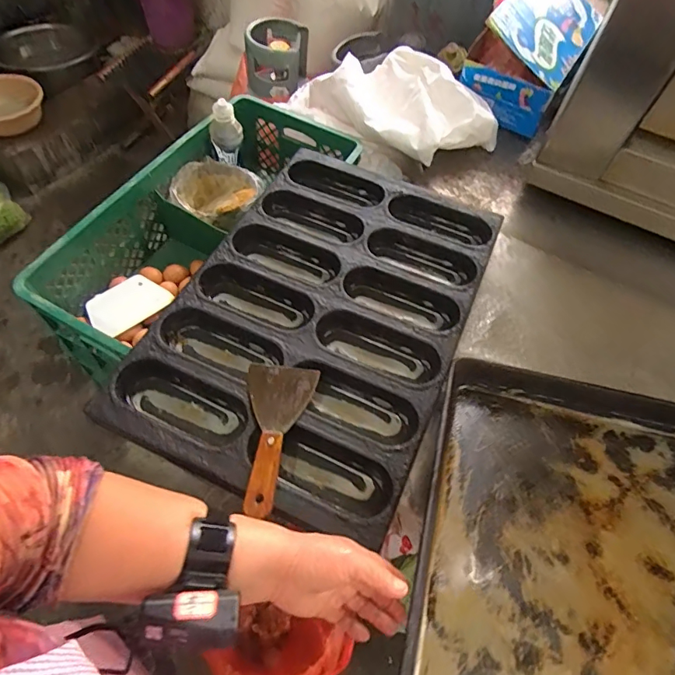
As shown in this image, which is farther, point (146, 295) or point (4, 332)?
point (4, 332)

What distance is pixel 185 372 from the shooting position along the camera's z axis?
615mm

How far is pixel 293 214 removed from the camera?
0.816 metres

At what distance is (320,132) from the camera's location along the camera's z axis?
1067mm

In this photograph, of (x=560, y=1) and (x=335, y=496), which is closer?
(x=335, y=496)

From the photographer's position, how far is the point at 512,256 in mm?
827

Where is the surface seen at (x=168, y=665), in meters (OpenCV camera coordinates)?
(-0.349, 0.676, 0.945)

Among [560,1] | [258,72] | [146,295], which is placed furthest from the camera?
[258,72]

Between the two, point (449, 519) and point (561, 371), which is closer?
point (449, 519)

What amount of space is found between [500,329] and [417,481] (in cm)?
28.9

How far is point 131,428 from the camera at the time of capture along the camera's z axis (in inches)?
21.84

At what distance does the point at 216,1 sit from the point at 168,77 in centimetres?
72.6

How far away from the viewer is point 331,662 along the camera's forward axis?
92.0 cm

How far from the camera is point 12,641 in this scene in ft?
0.751

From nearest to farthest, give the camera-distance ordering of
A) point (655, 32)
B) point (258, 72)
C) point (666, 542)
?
point (666, 542) < point (655, 32) < point (258, 72)

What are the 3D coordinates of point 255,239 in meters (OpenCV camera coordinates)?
(-0.134, -0.161, 0.750)

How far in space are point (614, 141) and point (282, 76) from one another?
94.5 cm

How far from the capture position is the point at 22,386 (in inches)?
54.98

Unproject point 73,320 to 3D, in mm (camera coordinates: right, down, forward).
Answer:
(-401, -25, 696)

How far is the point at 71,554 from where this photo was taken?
0.321 metres

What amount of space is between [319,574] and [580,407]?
44.6 cm

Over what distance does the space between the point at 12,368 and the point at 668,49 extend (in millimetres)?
1795

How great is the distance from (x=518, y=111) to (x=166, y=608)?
1117 mm
